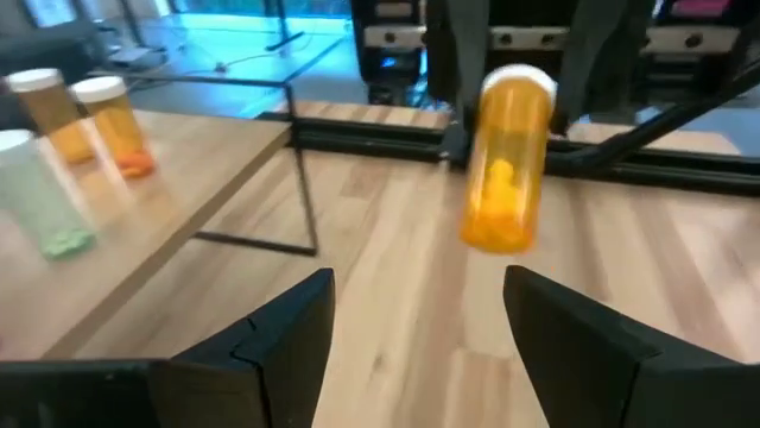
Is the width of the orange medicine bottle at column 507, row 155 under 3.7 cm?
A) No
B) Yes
B)

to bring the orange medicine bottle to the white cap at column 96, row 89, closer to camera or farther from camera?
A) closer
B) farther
B)

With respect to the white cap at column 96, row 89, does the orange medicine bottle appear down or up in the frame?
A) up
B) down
B)

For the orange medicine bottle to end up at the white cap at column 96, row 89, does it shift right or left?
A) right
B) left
B)

